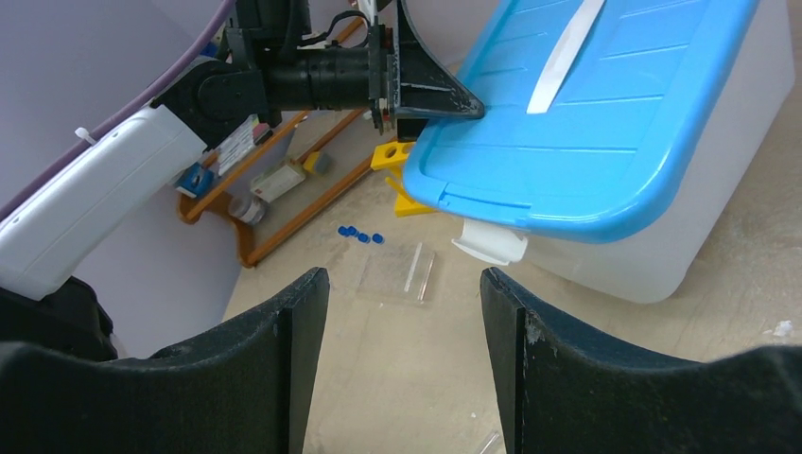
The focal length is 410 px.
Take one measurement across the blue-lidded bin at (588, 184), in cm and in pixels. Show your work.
Actual size ≈ 26.6 cm
Edge pixels: (478, 41), (733, 188)
Size in the image = √((733 − 478)² + (188 − 41)²) = 294 px
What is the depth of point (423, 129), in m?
0.42
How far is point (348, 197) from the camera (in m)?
0.77
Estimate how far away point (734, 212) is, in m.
0.40
